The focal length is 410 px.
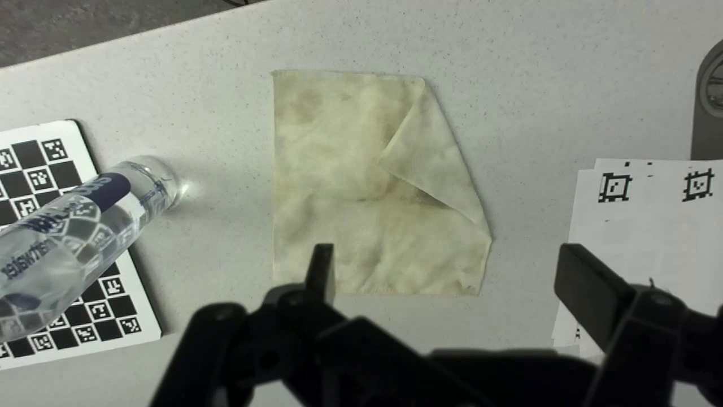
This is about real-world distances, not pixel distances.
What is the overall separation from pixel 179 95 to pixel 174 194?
11.7 centimetres

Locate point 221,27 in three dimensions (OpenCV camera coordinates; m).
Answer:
(-0.151, -0.188, 0.442)

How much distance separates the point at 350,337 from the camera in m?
0.092

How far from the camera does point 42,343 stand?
560 millimetres

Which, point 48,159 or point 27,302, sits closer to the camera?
point 27,302

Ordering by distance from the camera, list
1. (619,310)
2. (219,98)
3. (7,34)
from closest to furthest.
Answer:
(619,310)
(219,98)
(7,34)

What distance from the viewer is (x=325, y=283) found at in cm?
12.8

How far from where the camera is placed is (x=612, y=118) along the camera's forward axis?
499mm

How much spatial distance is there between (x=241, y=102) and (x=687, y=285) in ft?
2.161

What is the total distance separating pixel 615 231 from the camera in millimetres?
556

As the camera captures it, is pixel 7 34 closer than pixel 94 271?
No

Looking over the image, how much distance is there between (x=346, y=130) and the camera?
1.596 feet

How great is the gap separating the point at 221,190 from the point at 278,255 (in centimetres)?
11.0

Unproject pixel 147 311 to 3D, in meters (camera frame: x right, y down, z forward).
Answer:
(-0.285, 0.142, 0.549)

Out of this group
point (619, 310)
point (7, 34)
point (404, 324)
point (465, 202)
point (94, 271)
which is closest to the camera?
point (619, 310)

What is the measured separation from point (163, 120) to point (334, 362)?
46.2 centimetres

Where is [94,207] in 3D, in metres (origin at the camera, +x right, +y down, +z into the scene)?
(-0.230, 0.003, 0.355)

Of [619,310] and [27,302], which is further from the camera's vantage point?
[27,302]

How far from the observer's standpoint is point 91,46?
0.444 meters

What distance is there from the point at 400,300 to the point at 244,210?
244 millimetres

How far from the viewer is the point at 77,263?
312mm

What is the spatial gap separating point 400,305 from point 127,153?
398mm

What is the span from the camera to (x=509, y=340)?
2.023 feet
